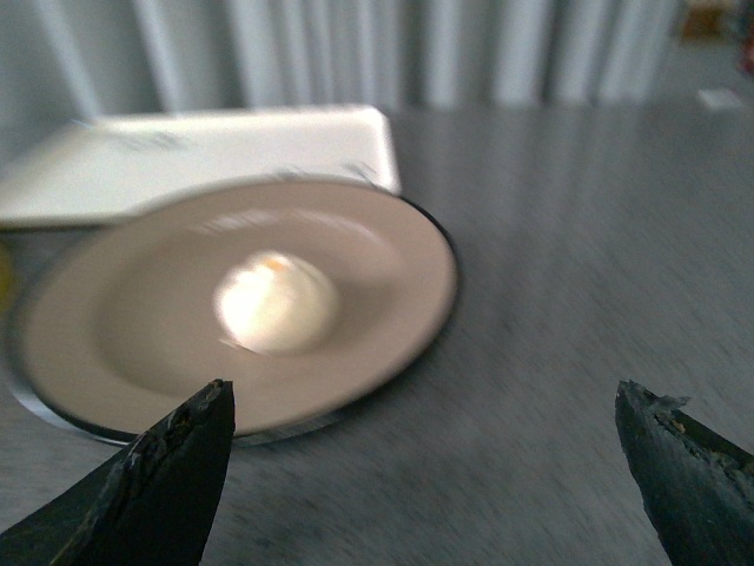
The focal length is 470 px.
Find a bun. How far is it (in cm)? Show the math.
Location: (277, 304)
Opposite edges: (237, 344), (315, 266)
Apparent span = √((315 − 237)² + (344 − 266)²) = 110 px
True span ≈ 5.5 cm
Depth = focal length × true span ÷ apparent span = 470 × 5.5 ÷ 110 = 23.5 cm
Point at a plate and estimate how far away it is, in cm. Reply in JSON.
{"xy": [377, 261], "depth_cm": 27.4}
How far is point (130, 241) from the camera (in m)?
0.288
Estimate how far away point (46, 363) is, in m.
0.200
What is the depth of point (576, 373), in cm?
24.7
